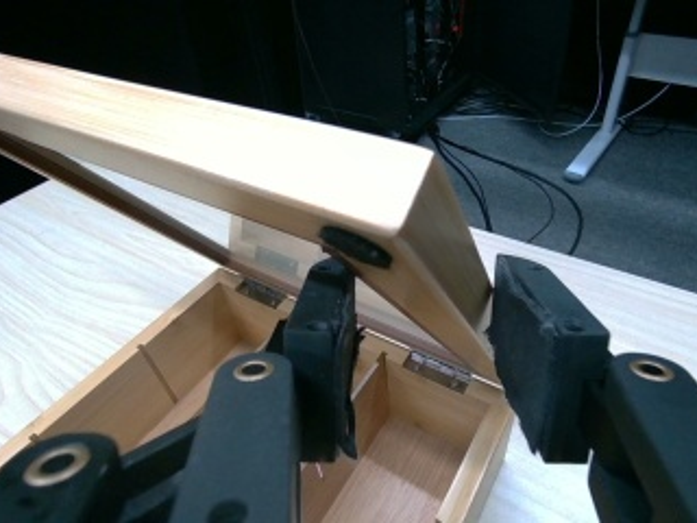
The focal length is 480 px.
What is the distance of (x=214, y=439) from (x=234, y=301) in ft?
0.976

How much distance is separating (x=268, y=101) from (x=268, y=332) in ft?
4.769

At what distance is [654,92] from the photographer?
5.647ft

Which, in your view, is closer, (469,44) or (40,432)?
(40,432)

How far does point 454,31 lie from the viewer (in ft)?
6.265

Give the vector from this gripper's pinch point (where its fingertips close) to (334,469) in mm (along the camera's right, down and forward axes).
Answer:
(-25, 116, 169)

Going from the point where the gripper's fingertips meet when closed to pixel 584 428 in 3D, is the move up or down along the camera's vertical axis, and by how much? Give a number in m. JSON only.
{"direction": "down", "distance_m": 0.019}

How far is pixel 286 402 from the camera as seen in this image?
0.062 m

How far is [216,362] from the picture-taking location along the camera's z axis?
371mm

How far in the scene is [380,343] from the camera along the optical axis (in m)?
0.284

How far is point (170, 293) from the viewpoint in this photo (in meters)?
0.453

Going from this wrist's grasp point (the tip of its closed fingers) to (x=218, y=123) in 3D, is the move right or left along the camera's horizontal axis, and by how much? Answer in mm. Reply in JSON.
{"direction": "left", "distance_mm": 40}

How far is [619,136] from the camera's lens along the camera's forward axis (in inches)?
68.14

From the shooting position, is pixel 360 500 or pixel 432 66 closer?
pixel 360 500

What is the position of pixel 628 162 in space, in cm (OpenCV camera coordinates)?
(98.9, -35.1, 159.6)

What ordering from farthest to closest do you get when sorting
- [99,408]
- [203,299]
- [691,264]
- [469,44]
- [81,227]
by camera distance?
[469,44] > [691,264] > [81,227] > [203,299] > [99,408]

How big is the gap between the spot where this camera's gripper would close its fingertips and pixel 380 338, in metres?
0.179

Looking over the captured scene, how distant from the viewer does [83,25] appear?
4.607 feet

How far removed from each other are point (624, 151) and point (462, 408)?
5.728ft

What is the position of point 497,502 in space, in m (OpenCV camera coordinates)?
(0.090, 0.146, 0.279)

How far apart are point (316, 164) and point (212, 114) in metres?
0.026

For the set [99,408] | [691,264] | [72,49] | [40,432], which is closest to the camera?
[40,432]

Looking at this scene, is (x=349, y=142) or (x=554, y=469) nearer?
(x=349, y=142)

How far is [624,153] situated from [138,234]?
5.574 feet

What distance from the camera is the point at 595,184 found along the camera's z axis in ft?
4.998

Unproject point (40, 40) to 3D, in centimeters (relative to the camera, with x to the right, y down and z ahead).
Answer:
(-83.0, -59.9, 133.9)

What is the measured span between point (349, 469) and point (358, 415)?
42 mm
